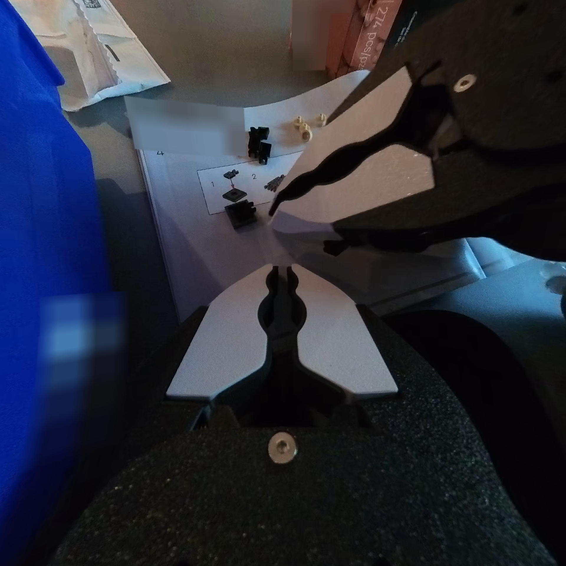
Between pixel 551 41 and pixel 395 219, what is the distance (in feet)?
0.195

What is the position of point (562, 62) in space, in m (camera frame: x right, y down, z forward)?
(0.075, -0.059, 0.064)

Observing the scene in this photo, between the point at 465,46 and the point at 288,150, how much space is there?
0.362ft

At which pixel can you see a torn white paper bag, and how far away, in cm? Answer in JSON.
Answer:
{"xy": [101, 52], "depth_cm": 13.9}

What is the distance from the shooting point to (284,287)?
0.146 m

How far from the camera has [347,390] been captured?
0.064 metres

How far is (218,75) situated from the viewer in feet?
0.612

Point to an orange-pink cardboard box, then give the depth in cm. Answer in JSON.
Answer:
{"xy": [364, 33], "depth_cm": 16.5}

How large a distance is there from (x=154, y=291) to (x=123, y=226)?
1.85 inches

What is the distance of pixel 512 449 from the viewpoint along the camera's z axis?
0.392 ft

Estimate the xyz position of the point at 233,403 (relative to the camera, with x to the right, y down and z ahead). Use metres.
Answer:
(-0.014, 0.034, 0.067)

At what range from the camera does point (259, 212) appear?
158 millimetres

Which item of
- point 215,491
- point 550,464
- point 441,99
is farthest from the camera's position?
point 550,464

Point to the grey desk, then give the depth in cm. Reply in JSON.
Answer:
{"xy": [214, 46], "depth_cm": 19.5}

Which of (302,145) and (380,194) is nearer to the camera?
(380,194)

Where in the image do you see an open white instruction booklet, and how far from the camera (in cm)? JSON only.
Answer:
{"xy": [189, 245], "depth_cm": 14.7}

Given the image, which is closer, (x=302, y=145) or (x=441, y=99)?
(x=441, y=99)

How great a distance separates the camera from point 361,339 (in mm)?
80

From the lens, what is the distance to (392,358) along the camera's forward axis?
7.3 centimetres

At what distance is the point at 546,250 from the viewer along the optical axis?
0.099m

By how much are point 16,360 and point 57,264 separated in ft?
0.132
